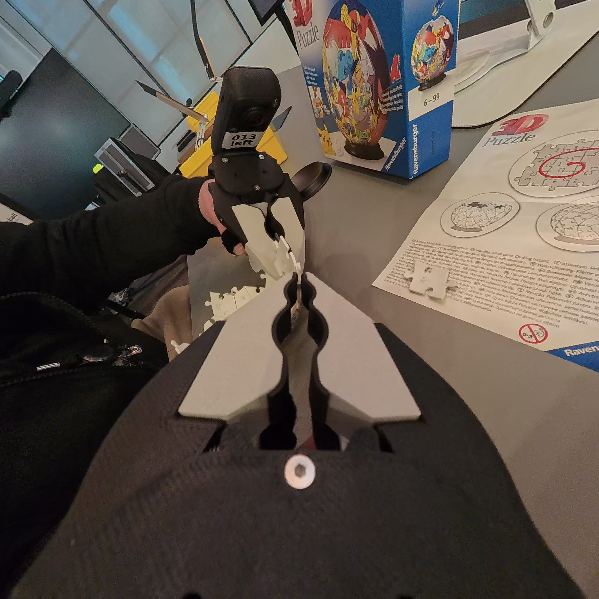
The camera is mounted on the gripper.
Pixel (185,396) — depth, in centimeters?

It's 6.8cm away.

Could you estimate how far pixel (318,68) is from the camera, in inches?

It's 11.5in away.

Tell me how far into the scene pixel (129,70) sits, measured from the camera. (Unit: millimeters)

Estimated at 3610mm.

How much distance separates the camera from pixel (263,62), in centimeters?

397.7cm, roughly.

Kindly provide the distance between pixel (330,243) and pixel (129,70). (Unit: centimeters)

The distance is about 524.2cm.

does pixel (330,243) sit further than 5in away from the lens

Yep.

